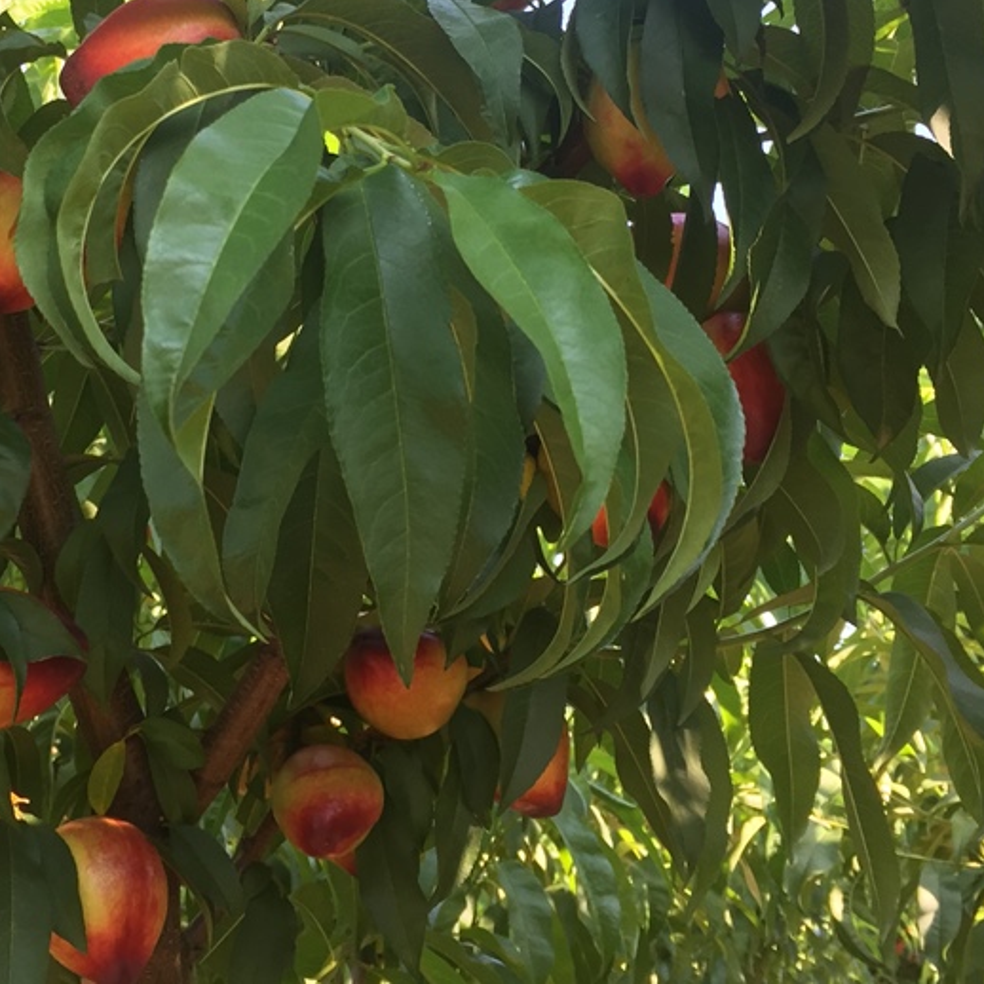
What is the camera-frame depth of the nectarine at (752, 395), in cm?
71.0
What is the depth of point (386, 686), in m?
0.781
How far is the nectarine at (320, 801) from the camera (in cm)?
79.1
